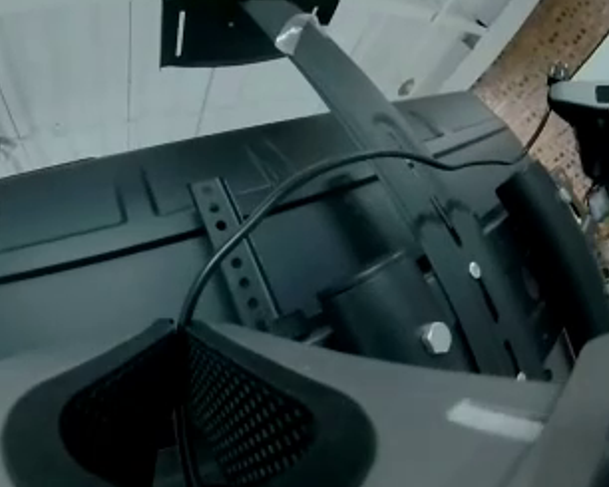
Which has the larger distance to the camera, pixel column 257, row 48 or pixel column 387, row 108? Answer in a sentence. It's pixel column 257, row 48.
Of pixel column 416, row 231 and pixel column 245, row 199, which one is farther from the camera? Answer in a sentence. It's pixel column 245, row 199.
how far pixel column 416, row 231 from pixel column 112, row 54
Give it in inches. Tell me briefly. Estimated: 64.7 inches.
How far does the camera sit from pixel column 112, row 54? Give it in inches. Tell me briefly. Approximately 43.7 inches.
